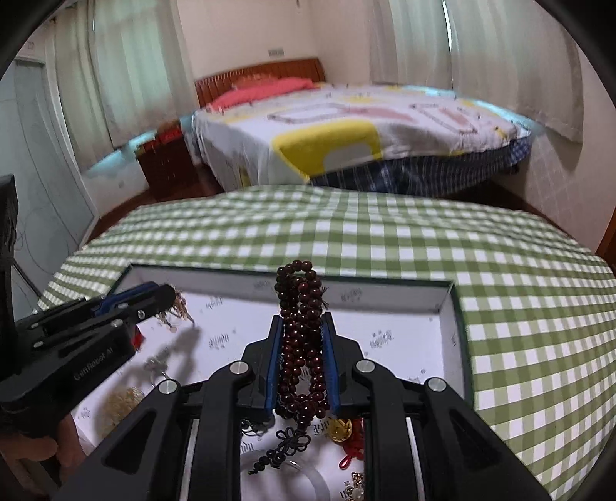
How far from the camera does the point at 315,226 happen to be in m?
0.254

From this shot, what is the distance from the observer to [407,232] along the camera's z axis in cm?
23.1

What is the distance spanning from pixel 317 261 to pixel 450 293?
5.04 inches

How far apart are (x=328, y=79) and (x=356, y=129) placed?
2.442 meters

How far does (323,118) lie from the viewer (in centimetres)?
44.7

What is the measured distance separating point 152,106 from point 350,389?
2.493m

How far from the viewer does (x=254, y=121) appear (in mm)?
537

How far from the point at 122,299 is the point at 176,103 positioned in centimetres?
234.5

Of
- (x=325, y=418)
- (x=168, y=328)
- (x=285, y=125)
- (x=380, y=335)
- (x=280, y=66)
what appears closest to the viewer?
(x=325, y=418)

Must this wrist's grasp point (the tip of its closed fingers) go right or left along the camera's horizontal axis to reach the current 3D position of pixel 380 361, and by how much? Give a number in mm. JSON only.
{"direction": "right", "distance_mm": 56}

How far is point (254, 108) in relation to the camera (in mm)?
942

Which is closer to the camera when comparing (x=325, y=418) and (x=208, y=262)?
(x=325, y=418)

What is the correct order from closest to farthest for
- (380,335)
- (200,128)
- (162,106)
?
(380,335), (200,128), (162,106)

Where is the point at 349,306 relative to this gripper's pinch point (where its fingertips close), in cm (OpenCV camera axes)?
(3.8, -0.3, 5.6)

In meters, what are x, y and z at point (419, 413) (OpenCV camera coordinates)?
(0.039, 0.049, 0.059)

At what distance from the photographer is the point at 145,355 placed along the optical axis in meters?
0.179

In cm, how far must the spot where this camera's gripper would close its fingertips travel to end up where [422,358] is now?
9.4

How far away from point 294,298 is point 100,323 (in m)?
0.102

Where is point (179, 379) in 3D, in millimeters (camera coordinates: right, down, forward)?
(-100, 94, 160)

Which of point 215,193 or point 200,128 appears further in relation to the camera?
point 215,193

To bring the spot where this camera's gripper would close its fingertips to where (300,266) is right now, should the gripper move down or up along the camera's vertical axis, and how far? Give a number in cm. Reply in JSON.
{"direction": "up", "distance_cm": 3.6}

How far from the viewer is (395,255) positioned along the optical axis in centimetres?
22.0

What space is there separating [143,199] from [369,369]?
2.535 meters

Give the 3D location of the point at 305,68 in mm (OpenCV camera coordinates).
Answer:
(53, -2149, 1924)

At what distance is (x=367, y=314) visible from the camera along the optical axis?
0.179 meters

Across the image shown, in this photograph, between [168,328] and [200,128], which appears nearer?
[168,328]

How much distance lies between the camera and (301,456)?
111 millimetres
